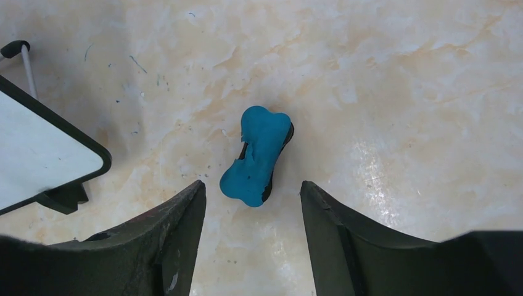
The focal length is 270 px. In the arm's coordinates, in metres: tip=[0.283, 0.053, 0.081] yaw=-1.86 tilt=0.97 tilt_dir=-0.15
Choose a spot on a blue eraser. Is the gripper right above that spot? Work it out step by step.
Blue eraser: pixel (267, 127)
Where the gripper would land: (269, 182)
Gap right in the image ≈ 0.000 m
Gap up in the image ≈ 0.041 m
Image right, in the arm's axes = (cos(yaw), sin(yaw)) = (cos(-1.86), sin(-1.86)) = (-0.285, -0.958)
Image up, in the arm's axes = (-sin(yaw), cos(yaw)) = (0.958, -0.285)
Move = gap right × image right + gap up × image up = 0.000 × (-0.285, -0.958) + 0.041 × (0.958, -0.285) = (0.039, -0.012) m
New position = tip + move = (0.283, 0.053) + (0.039, -0.012) = (0.322, 0.041) m
Length of the move = √(0.039² + (-0.012)²) = 0.041 m
Lined up (within 0.02 m)? 0.041 ≥ 0.02, so no
